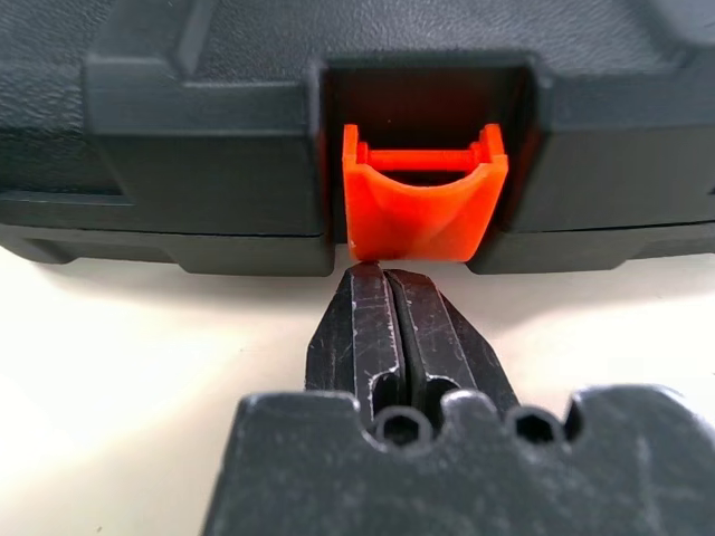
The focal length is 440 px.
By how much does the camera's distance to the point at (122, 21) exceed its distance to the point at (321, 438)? About 2.0 centimetres.
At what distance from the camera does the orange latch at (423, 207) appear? About 7.2 centimetres.
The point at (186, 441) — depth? About 9.6 centimetres.
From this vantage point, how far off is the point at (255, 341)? About 10.6 centimetres.
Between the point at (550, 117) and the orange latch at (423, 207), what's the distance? About 2.2 centimetres.
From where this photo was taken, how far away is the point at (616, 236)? About 8.8 centimetres.
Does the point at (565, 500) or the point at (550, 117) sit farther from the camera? The point at (550, 117).
